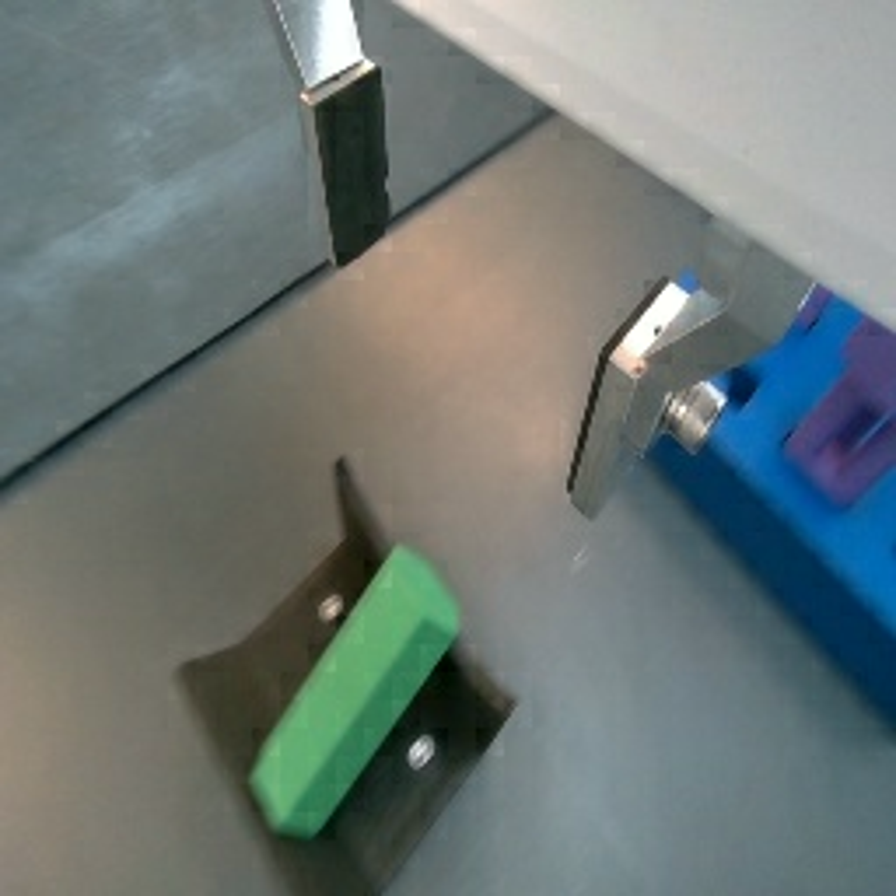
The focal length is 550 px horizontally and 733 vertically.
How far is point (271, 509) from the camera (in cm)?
33.5
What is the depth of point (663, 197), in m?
0.484
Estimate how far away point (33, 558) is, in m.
0.311
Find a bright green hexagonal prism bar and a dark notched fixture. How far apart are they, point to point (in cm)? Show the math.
Bright green hexagonal prism bar: at (358, 691), depth ≈ 22.7 cm
Dark notched fixture: at (260, 666), depth ≈ 29.1 cm
Difference across the image ≈ 6.3 cm
Depth difference = 29.1 - 22.7 = 6.4 cm
Straight-line distance = √(difference across the image² + depth difference²) = √(6.3² + 6.4²) = 9.0 cm
